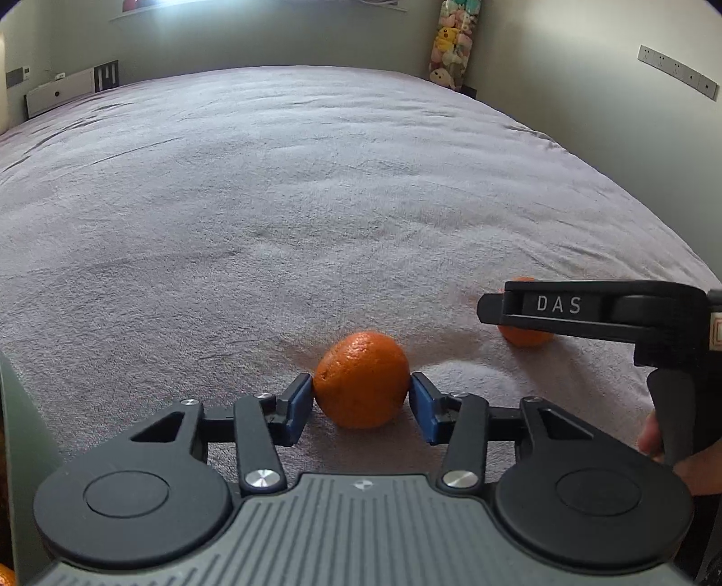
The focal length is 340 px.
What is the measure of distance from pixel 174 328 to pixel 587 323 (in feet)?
0.662

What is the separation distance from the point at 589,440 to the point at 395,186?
30.6 cm

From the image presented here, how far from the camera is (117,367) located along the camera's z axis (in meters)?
0.150

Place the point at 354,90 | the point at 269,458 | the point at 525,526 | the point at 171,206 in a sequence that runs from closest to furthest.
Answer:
the point at 525,526 → the point at 269,458 → the point at 171,206 → the point at 354,90

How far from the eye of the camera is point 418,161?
39.2 centimetres

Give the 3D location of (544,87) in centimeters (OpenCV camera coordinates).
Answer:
(97.7, -116.2, 135.0)

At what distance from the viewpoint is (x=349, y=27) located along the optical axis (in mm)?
1527

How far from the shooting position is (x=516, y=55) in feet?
4.670

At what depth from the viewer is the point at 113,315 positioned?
0.572ft

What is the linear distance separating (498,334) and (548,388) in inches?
1.88

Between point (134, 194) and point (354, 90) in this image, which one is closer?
point (134, 194)

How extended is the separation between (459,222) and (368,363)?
20.7cm

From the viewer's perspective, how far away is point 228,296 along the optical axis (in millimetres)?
198

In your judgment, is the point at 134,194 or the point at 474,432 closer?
the point at 474,432

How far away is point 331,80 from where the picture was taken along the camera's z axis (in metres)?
0.800

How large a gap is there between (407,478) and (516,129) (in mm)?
916

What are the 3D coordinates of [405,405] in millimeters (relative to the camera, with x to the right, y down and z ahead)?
(21, 51, 161)

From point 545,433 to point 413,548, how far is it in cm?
4.9

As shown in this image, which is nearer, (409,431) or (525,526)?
(525,526)

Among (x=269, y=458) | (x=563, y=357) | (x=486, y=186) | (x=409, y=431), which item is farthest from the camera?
(x=486, y=186)

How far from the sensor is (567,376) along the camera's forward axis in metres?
0.185

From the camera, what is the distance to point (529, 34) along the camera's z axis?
1.273 metres

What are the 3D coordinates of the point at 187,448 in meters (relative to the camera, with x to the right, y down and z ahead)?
(-0.042, 0.035, 0.067)
